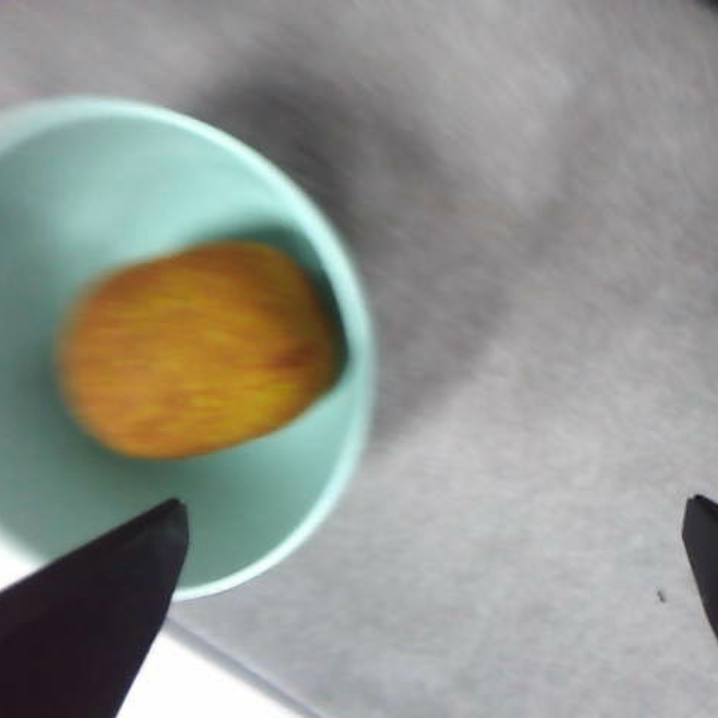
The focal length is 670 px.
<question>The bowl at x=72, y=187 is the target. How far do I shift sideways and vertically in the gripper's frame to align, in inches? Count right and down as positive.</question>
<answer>-3.7, -2.0</answer>
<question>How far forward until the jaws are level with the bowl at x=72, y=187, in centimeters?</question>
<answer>7.6</answer>
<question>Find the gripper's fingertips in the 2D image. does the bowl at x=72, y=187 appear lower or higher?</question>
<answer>higher</answer>
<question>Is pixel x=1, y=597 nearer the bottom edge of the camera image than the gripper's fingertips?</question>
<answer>yes</answer>
